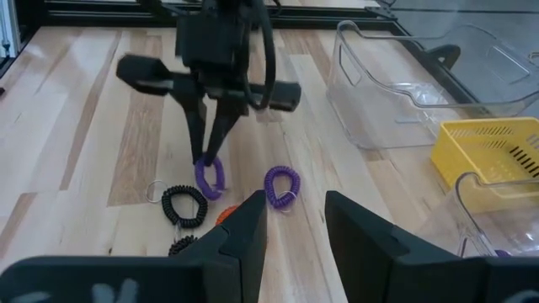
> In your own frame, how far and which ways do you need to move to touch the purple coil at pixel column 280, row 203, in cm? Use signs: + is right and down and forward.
[0.0, 10.1, 16.7]
